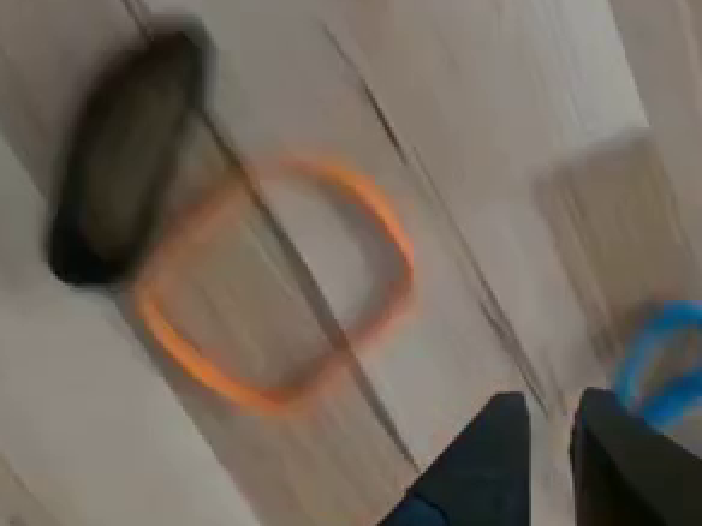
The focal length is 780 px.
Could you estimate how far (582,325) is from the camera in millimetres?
192

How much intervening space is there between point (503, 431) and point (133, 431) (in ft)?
0.45

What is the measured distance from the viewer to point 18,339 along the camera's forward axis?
0.19 m

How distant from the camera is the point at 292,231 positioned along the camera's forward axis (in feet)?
0.61

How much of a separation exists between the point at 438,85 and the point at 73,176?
0.08 metres

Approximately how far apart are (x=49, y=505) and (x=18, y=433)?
0.02 meters

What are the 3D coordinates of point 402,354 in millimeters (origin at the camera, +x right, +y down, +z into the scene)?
(14, 23, 194)

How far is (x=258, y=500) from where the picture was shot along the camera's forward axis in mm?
207

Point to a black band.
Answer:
(133, 152)

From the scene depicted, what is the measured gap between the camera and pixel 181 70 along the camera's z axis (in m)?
0.16

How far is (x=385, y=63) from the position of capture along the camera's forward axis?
0.17 metres

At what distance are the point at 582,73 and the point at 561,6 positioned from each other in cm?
1.6

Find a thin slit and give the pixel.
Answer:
(542,435)

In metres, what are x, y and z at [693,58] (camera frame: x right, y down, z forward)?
(0.079, -0.048, 0.172)

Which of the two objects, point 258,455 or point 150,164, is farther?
point 258,455

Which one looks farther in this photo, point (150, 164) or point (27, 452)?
point (27, 452)

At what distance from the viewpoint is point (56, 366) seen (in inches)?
7.73

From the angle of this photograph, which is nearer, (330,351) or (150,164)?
(150,164)

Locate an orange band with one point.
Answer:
[280, 279]

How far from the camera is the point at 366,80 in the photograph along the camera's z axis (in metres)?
0.17
